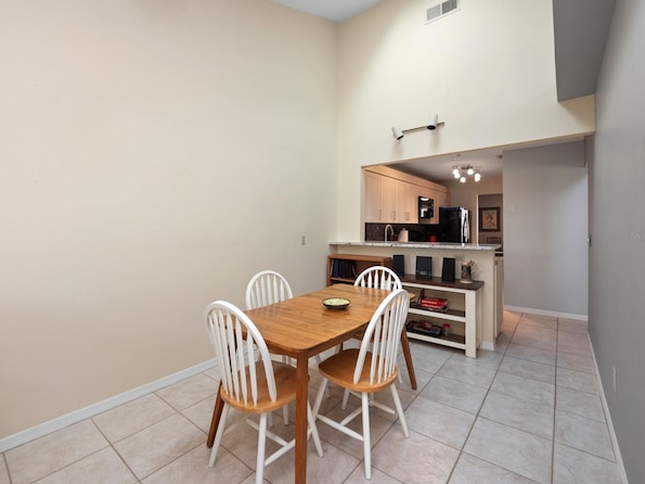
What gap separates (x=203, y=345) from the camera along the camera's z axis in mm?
2764

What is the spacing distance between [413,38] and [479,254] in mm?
2607

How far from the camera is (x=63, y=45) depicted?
195 cm

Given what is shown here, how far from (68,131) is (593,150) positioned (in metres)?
4.28

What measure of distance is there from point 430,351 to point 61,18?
403 centimetres

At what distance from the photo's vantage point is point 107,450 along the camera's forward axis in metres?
1.80

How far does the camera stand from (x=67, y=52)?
6.46 ft

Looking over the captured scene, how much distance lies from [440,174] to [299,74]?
13.5ft

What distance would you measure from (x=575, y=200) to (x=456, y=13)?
111 inches

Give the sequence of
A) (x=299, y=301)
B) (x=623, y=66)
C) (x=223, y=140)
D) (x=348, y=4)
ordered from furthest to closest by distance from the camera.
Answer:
(x=348, y=4) > (x=223, y=140) > (x=299, y=301) > (x=623, y=66)

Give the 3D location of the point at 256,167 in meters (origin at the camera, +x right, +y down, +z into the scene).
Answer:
(-0.69, -0.78, 3.09)

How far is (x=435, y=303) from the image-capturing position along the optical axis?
321cm

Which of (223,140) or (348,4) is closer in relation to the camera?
(223,140)

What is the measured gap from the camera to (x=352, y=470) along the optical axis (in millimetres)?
1596

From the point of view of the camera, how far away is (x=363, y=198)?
13.2ft

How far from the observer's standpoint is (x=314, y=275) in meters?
3.78

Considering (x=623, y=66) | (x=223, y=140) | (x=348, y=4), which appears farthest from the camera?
(x=348, y=4)

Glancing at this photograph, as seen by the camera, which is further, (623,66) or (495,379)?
(495,379)

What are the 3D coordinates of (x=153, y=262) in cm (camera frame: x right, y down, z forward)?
(-136, 16, 241)

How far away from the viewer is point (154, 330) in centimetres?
245

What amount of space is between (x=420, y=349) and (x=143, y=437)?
2479 mm

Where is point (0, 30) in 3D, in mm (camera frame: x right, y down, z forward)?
(-1904, -1249, 1745)
